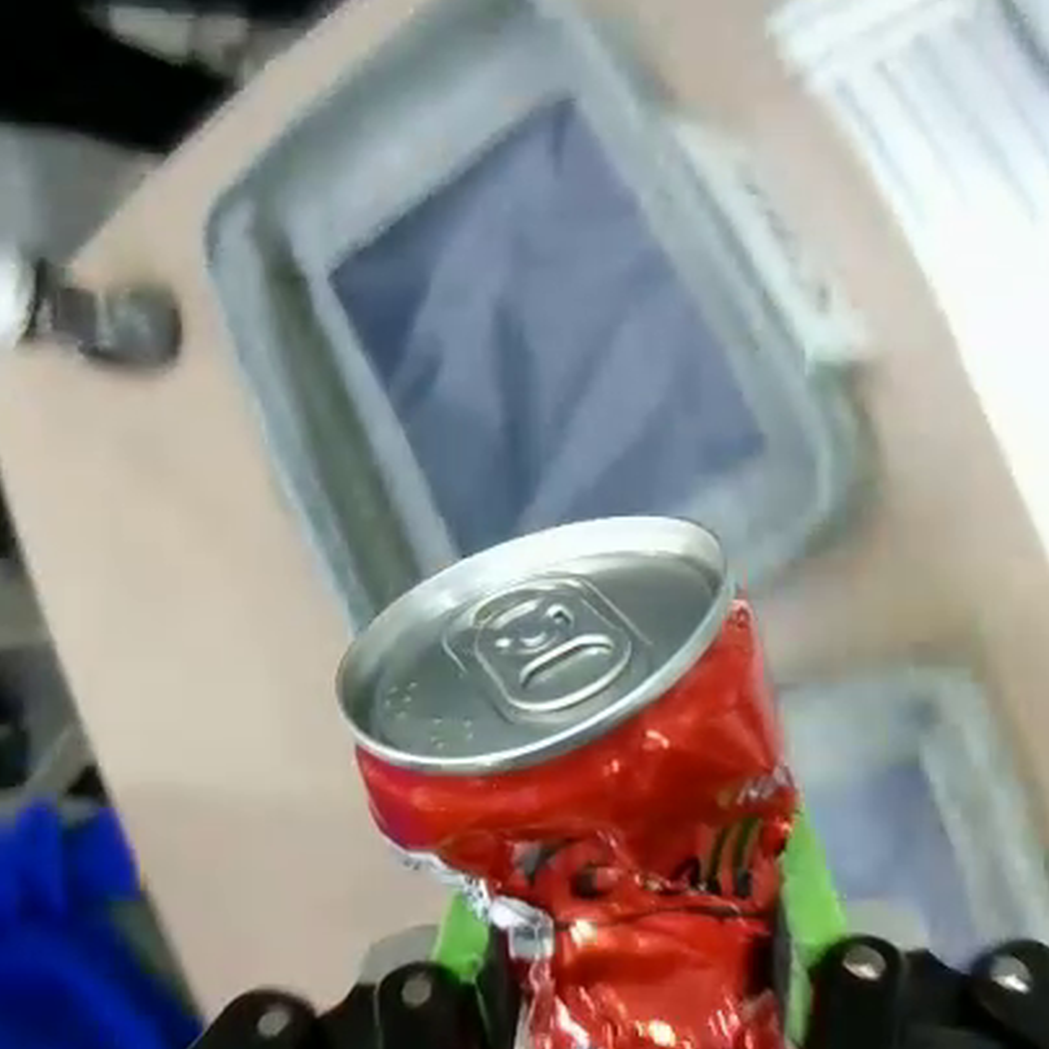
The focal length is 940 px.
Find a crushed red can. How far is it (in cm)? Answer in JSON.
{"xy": [562, 715], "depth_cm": 10.9}
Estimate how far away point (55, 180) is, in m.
1.732
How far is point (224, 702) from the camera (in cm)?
55.5
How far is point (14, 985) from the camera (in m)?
0.614
